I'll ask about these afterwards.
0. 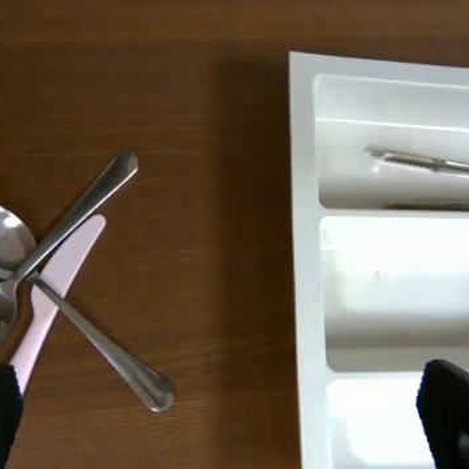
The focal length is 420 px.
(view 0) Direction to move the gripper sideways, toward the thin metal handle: left.
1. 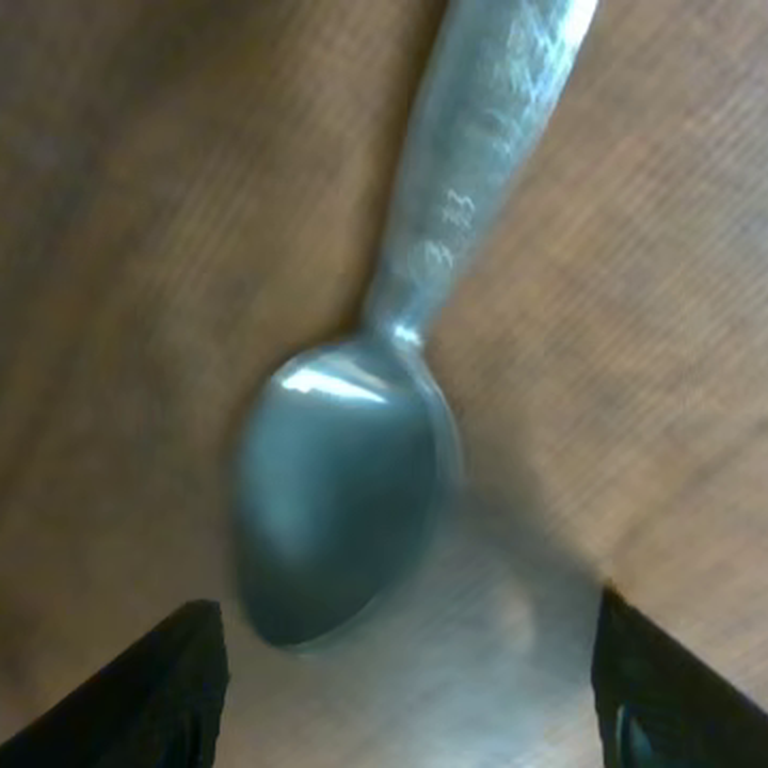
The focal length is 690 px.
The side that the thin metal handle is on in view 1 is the right.
